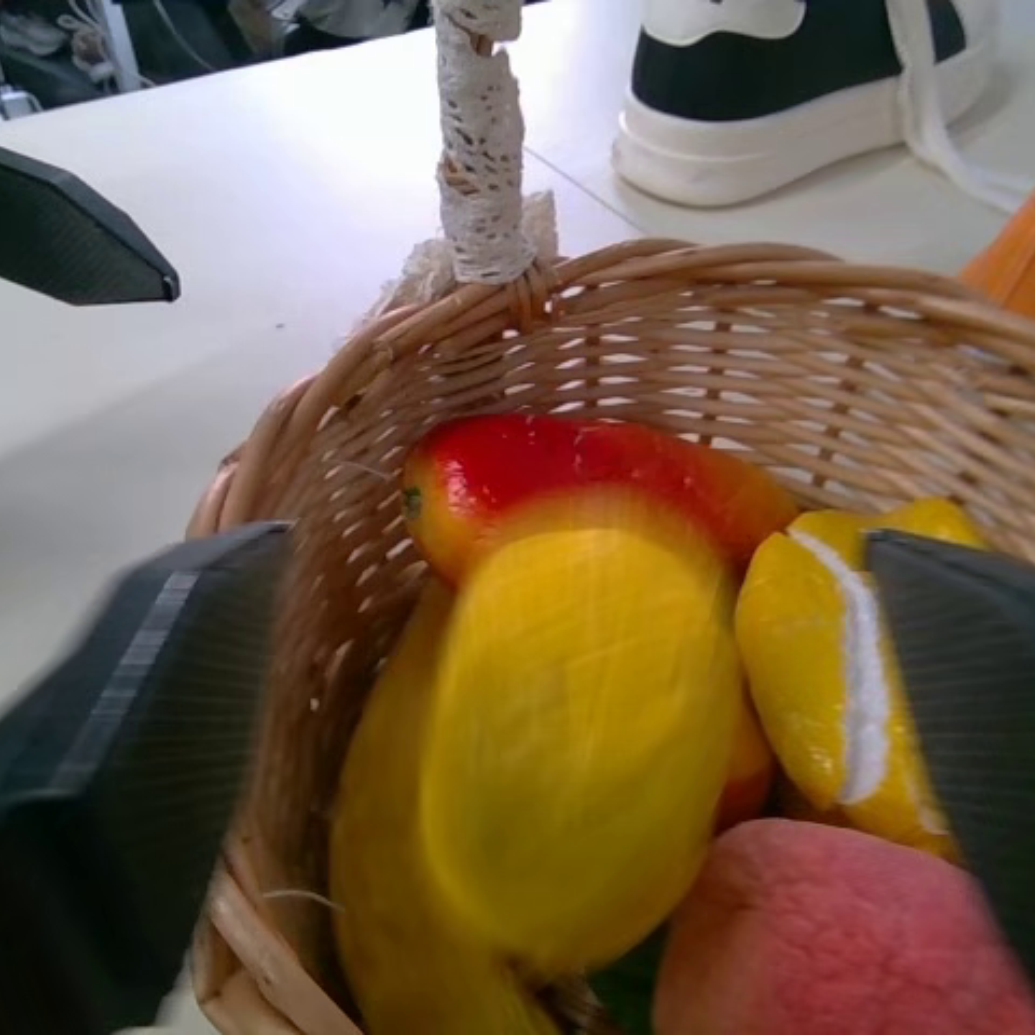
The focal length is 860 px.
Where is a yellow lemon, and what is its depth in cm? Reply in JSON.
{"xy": [589, 712], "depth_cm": 13.0}
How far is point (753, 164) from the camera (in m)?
0.413
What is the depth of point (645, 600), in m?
0.144
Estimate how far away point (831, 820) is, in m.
0.169
